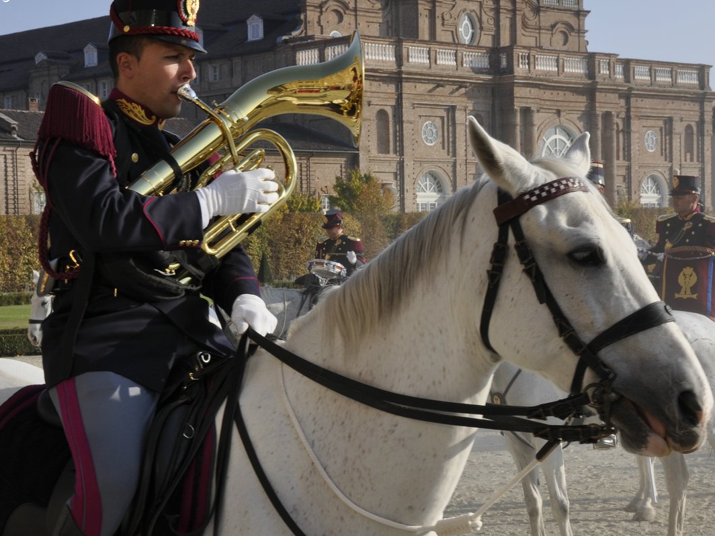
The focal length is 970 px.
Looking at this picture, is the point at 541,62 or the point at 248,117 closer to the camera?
the point at 248,117

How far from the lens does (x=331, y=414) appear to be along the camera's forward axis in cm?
273

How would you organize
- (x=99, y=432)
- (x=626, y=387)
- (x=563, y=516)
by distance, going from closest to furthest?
(x=626, y=387)
(x=99, y=432)
(x=563, y=516)

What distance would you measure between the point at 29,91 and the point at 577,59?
115 ft

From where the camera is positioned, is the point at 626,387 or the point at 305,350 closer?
the point at 626,387

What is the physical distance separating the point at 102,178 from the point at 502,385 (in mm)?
5494

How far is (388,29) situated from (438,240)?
59.5 metres

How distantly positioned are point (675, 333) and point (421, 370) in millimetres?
661

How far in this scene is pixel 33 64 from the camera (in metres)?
65.0

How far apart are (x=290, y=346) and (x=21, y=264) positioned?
3535 cm

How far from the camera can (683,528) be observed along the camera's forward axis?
8076 mm

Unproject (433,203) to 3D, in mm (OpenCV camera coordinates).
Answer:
(4318, -3706, 56188)

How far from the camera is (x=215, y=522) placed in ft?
8.80

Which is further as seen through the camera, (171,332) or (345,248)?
(345,248)

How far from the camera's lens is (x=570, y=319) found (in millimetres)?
2372

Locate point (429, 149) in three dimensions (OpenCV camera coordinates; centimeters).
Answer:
(391, -644, 5337)

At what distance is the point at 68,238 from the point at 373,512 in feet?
4.00

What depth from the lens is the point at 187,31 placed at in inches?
119

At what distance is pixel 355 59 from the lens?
126 inches

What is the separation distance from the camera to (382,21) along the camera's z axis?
5992 centimetres

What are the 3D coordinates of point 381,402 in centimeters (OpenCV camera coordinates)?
(6, 37, 264)

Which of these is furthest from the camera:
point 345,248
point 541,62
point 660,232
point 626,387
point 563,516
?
point 541,62

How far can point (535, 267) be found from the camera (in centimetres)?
241
